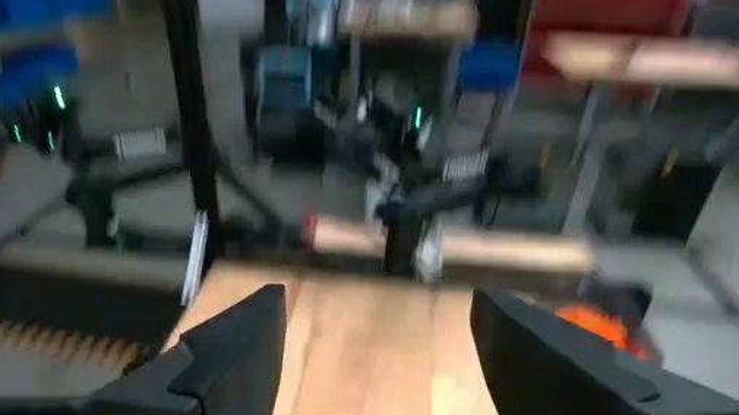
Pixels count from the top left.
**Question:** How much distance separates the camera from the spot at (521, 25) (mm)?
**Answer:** It's roughly 3959 mm from the lens.

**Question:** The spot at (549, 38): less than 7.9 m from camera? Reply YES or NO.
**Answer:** YES

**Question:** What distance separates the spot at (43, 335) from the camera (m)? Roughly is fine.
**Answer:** That's 1.68 m.

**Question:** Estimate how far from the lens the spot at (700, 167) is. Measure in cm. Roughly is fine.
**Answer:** Roughly 241 cm.

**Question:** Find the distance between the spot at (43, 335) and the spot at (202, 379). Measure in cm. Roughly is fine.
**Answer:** Looks like 207 cm.

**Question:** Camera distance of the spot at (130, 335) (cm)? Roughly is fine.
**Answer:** 171 cm, roughly.

